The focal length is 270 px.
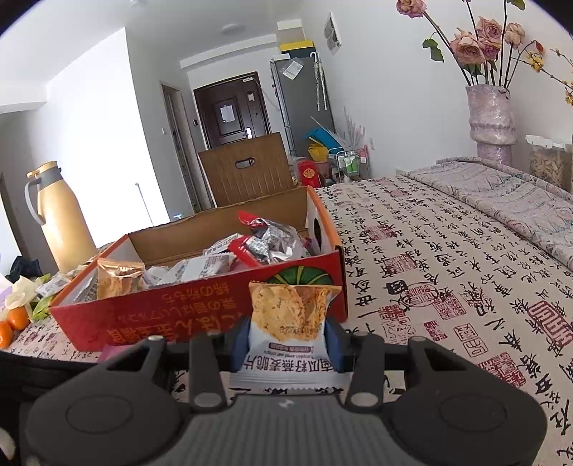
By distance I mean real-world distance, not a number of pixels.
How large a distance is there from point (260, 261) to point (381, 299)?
0.380ft

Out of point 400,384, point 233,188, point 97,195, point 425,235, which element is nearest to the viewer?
point 400,384

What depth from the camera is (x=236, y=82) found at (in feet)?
12.579

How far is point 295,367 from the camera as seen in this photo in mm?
114

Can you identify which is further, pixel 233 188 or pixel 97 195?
pixel 97 195

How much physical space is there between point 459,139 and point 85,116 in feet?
10.969

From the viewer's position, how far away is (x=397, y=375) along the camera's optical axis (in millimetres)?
154

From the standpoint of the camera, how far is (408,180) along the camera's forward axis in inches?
23.24

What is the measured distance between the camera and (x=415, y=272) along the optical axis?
25.6cm

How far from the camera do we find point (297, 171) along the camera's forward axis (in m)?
1.888

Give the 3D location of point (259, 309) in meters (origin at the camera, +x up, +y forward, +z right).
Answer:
(-0.027, 0.139, -0.015)

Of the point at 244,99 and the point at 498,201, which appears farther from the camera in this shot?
the point at 244,99

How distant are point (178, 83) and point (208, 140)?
1234mm

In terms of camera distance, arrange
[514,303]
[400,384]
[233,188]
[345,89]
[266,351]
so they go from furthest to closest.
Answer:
1. [345,89]
2. [233,188]
3. [514,303]
4. [400,384]
5. [266,351]

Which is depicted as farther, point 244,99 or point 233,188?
point 244,99

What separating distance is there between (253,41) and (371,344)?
4799 millimetres

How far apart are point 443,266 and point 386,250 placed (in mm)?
77

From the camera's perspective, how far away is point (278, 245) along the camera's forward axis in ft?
0.748

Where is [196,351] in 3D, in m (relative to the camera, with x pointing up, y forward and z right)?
(-0.030, 0.079, -0.030)

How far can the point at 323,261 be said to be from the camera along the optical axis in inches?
7.45

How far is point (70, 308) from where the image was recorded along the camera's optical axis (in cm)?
20.3

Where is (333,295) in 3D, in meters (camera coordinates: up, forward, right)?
(-0.020, 0.146, 0.025)

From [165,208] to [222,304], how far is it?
9.043ft
